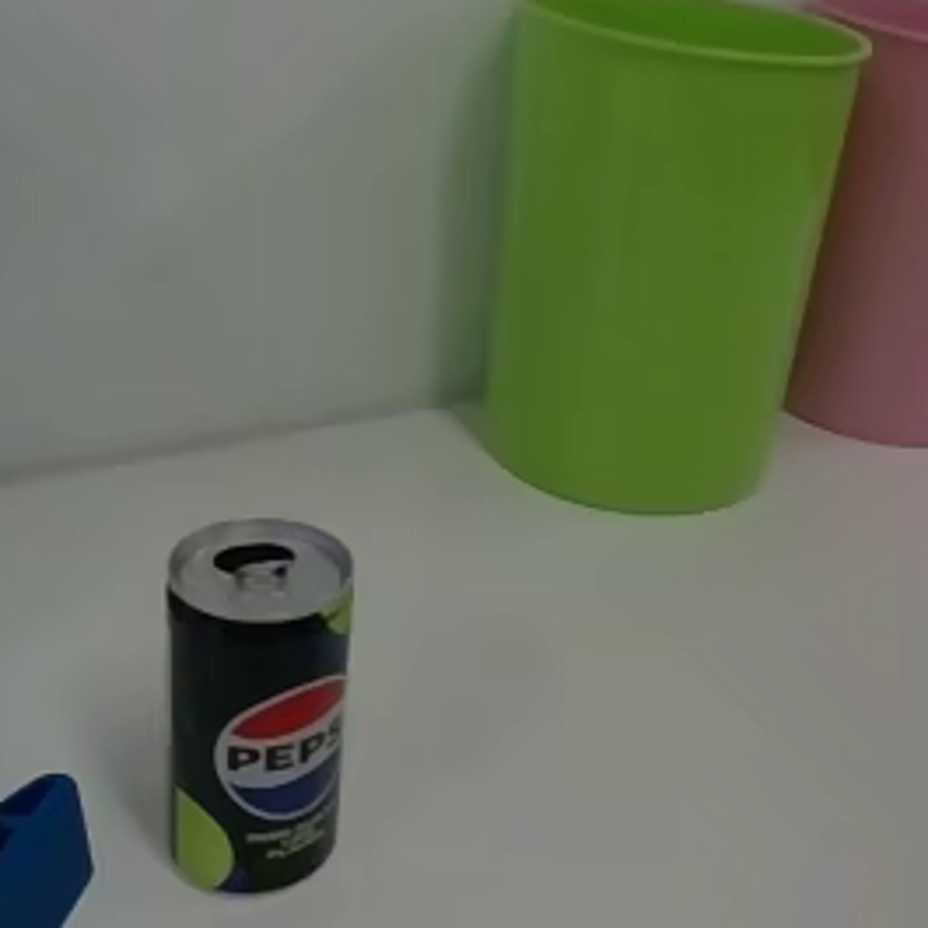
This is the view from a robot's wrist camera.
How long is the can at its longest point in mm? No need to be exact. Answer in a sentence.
The maximum extent of the can is roughly 111mm.

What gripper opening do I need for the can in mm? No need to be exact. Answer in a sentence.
The true width of the can is 49mm.

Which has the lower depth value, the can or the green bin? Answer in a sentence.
Of the green bin and the can, the one nearer the lens is the can.

